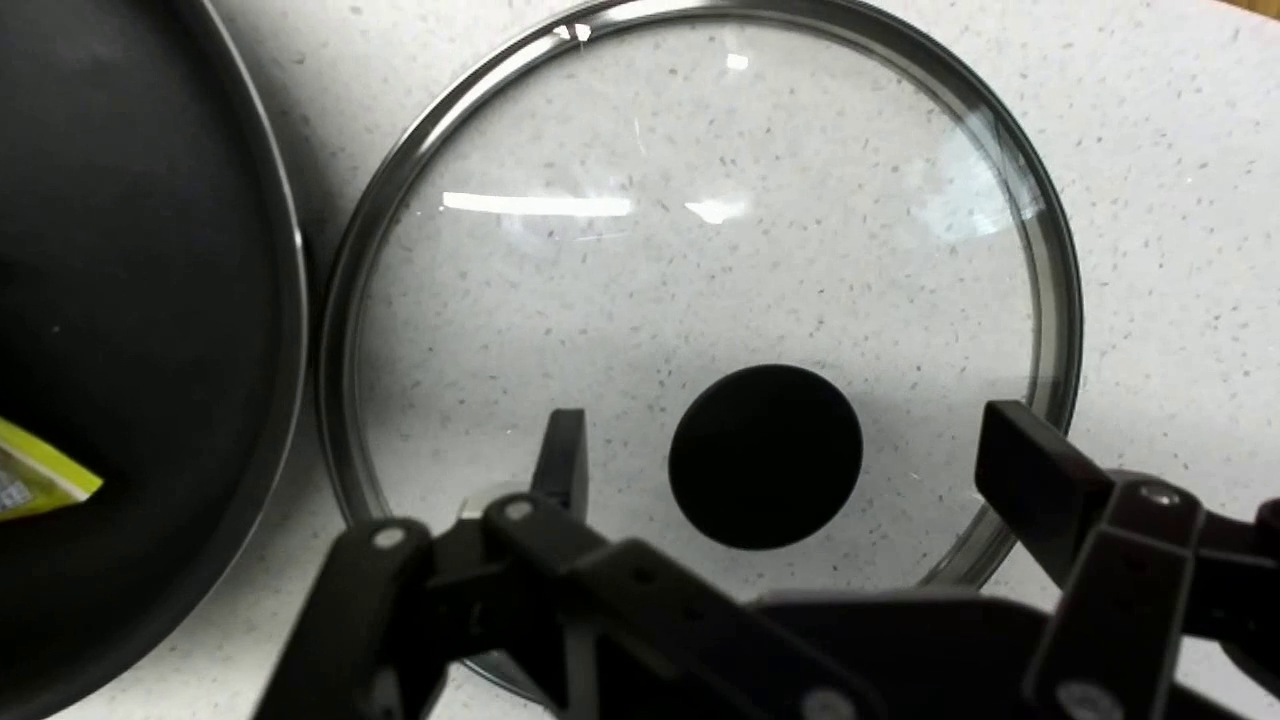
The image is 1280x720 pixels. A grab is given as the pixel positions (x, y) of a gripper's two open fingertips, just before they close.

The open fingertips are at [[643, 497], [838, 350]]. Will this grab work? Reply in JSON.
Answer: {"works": true}

